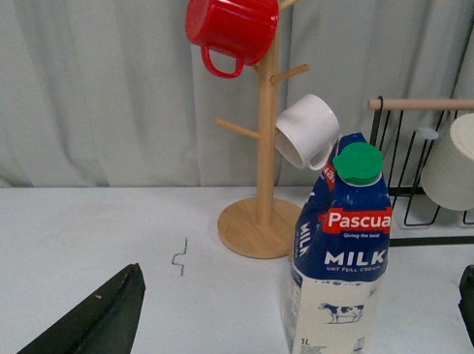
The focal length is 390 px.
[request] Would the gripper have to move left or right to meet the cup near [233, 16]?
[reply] left
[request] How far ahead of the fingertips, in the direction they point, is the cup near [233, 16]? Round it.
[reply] 0.30 m
